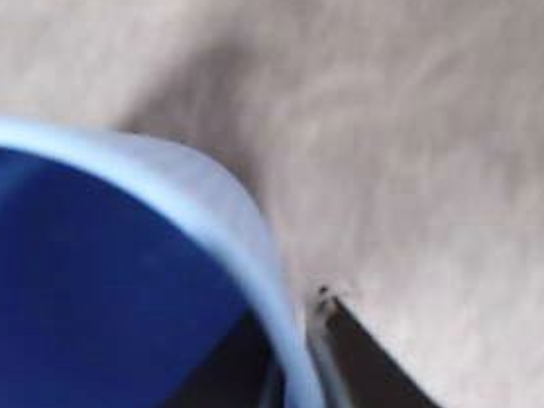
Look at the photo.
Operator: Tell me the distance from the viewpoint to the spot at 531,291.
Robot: roughly 0.191 metres
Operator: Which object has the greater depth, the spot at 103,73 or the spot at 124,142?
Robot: the spot at 103,73
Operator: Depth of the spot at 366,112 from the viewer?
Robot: roughly 0.190 metres
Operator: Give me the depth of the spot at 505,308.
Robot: roughly 0.193 metres
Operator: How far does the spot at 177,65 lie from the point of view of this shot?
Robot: roughly 0.196 metres
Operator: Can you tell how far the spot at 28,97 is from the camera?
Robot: roughly 0.206 metres
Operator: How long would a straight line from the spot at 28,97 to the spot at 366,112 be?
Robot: roughly 0.078 metres
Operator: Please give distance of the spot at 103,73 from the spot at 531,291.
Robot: roughly 0.106 metres
